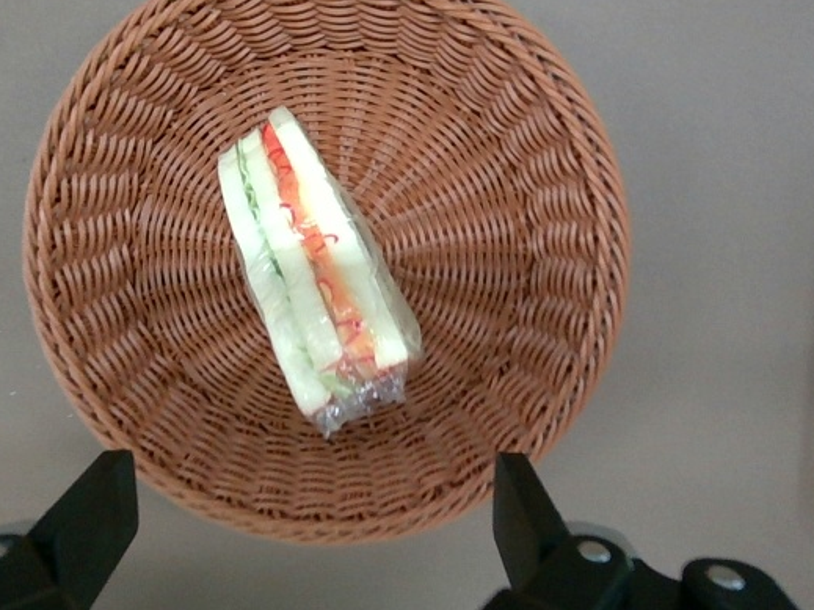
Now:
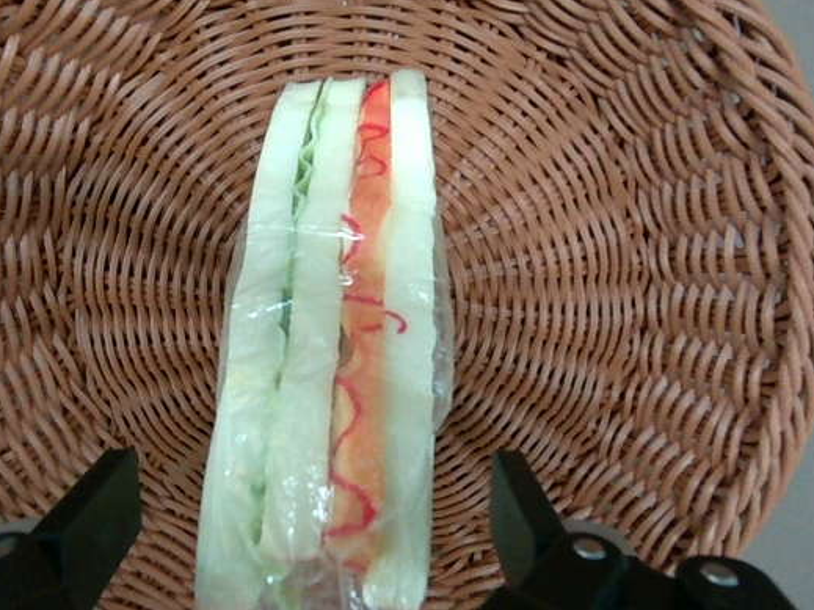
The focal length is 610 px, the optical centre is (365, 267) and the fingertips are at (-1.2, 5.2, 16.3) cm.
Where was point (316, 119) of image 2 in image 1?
[242, 165]
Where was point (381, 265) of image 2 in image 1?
[311, 216]
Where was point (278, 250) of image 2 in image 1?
[256, 240]
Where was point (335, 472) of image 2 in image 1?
[335, 320]
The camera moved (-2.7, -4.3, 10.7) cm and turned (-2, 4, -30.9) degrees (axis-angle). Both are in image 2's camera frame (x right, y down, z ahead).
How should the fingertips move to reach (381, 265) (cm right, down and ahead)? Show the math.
In image 1: (311, 216)
Lens distortion: small
With the camera's turn undone = (311, 216) rotated by (2, -4, 30.9) degrees = (309, 163)
Disparity in y = 163 - 265 = -102 px
Pixels from centre = 163 - 267 = -104 px
Depth = (focal length · move down - pixels from centre · move ahead) / disparity = (610 · (-4.3) - (-104) · 10.7) / (-102) = (-2623 - (-1112.8)) / (-102) = -1510.2 / (-102) = 14.8 cm
Right of the camera = (x - centre x) · depth / focal length = (381 - 365) · 14.8 / 610 = 0.4 cm
Down from the camera = (y - centre y) · depth / focal length = (265 - 267) · 14.8 / 610 = 0.0 cm
From the fingertips = (right, down, depth) - fingertips = (0.4, 0.0, 14.8) - (-1.2, 5.2, 16.3) = (1.6, -5.2, -1.5) cm
Between the fingers? no
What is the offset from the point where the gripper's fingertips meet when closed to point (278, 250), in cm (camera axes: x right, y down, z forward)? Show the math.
In image 1: (256, 240)
Lens distortion: small
With the camera's turn undone = (256, 240) rotated by (2, -4, 30.9) degrees = (249, 155)
Disparity in y = 155 - 250 = -95 px
Pixels from centre = 155 - 267 = -112 px
Depth = (focal length · move down - pixels from centre · move ahead) / disparity = (610 · (-4.3) - (-112) · 10.7) / (-95) = (-2623 - (-1198.4)) / (-95) = -1424.6 / (-95) = 15.0 cm
Right of the camera = (x - centre x) · depth / focal length = (278 - 365) · 15.0 / 610 = -2.1 cm
Down from the camera = (y - centre y) · depth / focal length = (250 - 267) · 15.0 / 610 = -0.4 cm
From the fingertips = (right, down, depth) - fingertips = (-2.1, -0.4, 15.0) - (-1.2, 5.2, 16.3) = (-0.9, -5.6, -1.3) cm
Between the fingers? no
